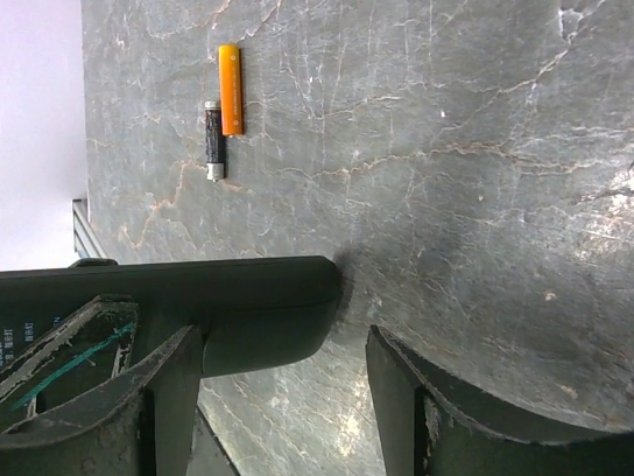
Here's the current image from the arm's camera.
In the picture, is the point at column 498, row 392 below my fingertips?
yes

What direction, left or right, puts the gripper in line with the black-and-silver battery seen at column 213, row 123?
left

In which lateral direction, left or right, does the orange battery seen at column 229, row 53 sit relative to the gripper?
left

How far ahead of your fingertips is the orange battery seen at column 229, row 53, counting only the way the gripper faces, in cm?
about 14.7 centimeters

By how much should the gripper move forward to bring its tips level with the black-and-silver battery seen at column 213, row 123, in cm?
about 14.2 centimeters

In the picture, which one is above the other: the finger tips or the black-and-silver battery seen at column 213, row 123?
the black-and-silver battery seen at column 213, row 123

